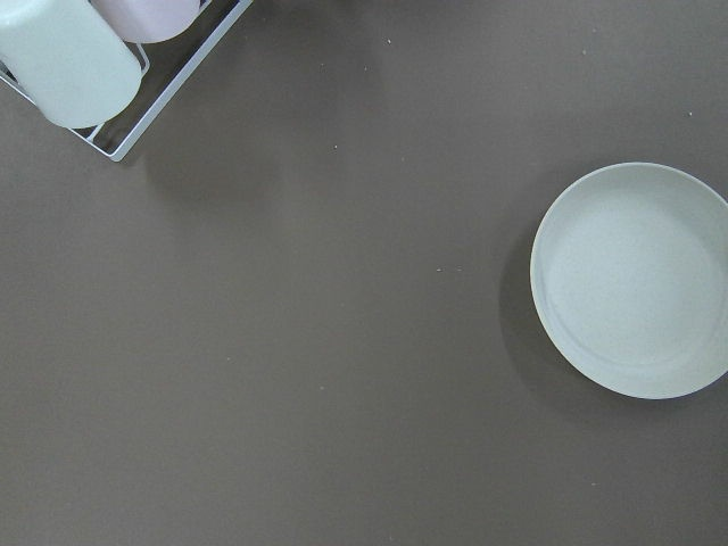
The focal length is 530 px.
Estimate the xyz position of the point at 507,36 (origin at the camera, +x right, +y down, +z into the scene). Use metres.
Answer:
(0.133, -0.222, 0.490)

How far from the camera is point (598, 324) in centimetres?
45.7

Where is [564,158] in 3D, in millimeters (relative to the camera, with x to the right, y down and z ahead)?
(181, -106, 479)

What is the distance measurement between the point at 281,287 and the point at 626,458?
325 millimetres

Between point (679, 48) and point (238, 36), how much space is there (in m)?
0.412

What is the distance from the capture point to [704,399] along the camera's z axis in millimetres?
455

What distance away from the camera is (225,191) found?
0.459m

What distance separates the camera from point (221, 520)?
1.390ft

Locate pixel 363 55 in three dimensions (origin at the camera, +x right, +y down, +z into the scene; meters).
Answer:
(-0.001, -0.201, 0.482)

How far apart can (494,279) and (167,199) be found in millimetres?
291

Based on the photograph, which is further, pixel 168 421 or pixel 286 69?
pixel 286 69

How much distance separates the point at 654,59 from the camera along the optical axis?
0.494m

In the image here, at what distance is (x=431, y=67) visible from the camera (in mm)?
483

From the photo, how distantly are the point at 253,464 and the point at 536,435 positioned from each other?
23.6 cm

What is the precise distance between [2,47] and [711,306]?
0.555 metres

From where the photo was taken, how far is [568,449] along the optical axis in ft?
1.457

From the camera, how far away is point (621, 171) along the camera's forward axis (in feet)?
1.496

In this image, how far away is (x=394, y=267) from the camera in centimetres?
45.7

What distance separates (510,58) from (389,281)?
236 mm

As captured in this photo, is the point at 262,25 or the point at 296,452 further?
the point at 262,25
